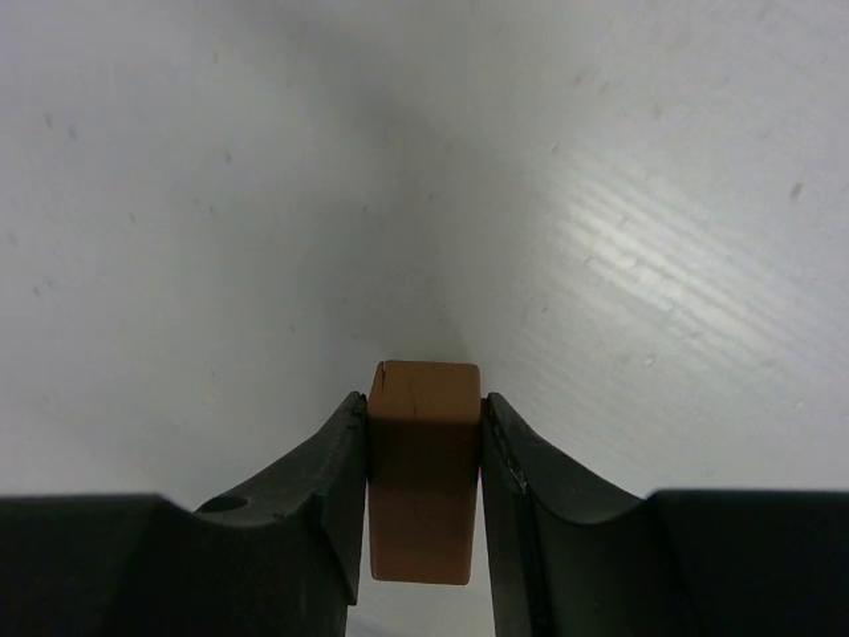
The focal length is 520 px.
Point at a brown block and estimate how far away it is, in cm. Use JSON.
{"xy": [422, 404], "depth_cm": 12.9}
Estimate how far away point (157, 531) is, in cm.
3.8
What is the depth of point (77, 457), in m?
0.200
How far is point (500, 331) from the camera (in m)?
0.164
